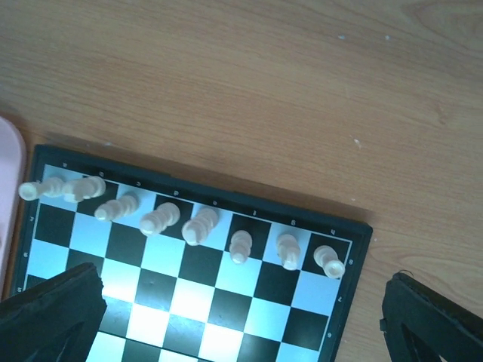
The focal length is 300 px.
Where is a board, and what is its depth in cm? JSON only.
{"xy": [183, 303], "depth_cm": 24.2}
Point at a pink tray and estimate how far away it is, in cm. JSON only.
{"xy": [12, 146], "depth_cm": 25.4}
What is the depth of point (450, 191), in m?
0.238
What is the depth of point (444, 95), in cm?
23.2
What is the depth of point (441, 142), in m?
0.235
